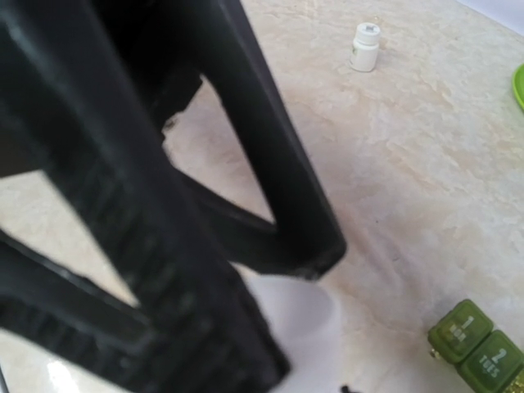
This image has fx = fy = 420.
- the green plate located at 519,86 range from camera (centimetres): 41
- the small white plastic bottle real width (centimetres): 3
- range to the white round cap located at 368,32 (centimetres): 42
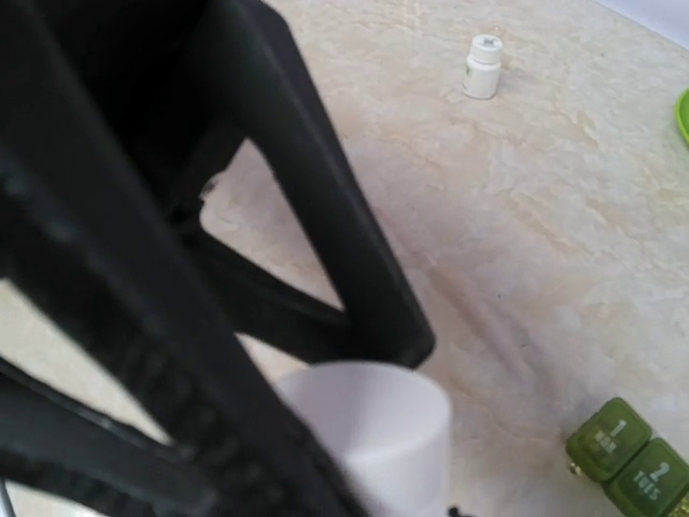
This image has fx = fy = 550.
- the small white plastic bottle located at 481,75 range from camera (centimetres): 44
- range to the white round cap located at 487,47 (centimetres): 42
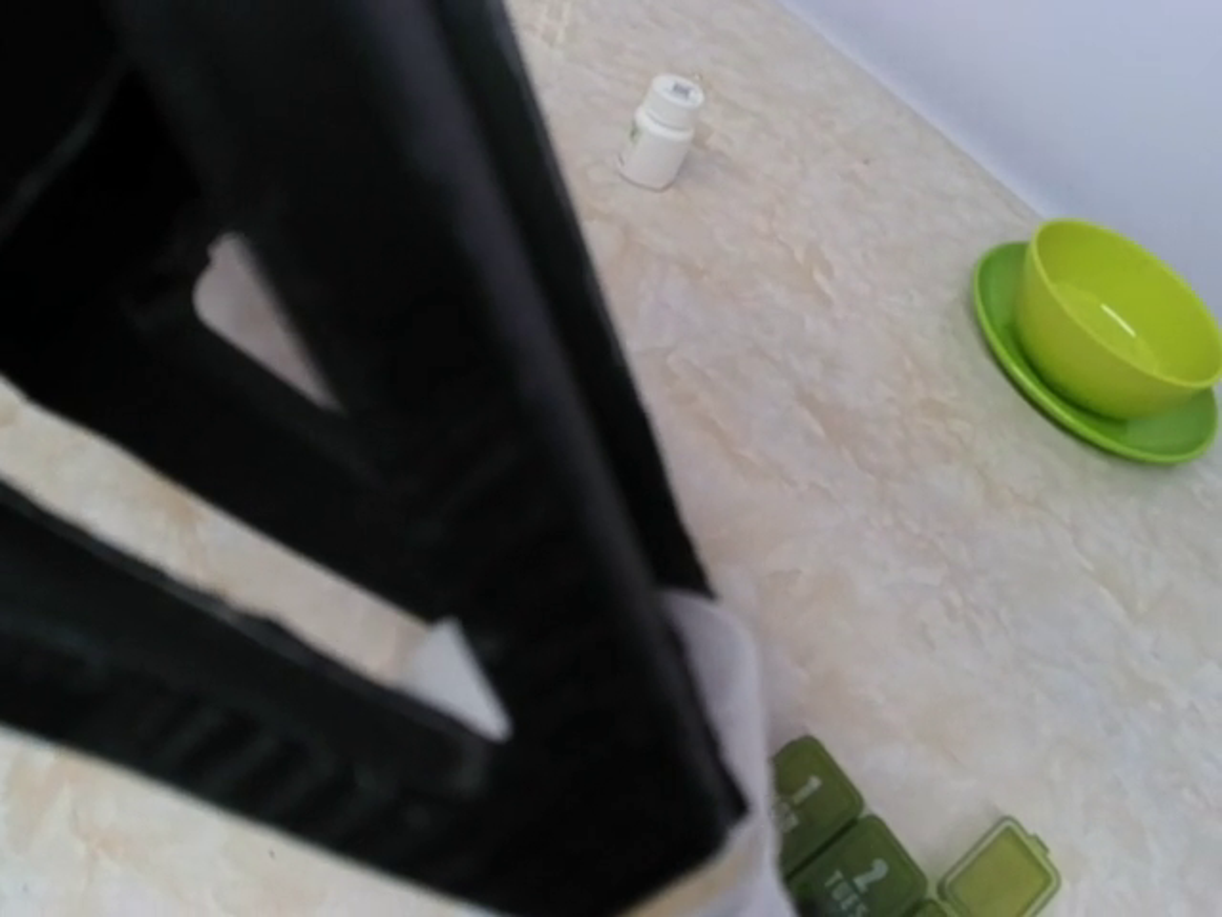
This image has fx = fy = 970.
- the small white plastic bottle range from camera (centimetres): 44
